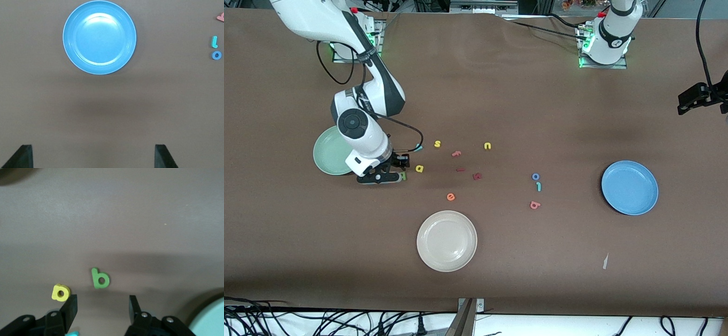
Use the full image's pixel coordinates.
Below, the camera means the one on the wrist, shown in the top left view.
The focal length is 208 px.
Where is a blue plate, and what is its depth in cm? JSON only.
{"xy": [99, 37], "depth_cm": 57.1}
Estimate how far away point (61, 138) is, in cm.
63.6
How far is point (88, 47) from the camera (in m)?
0.577
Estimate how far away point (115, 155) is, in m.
0.639
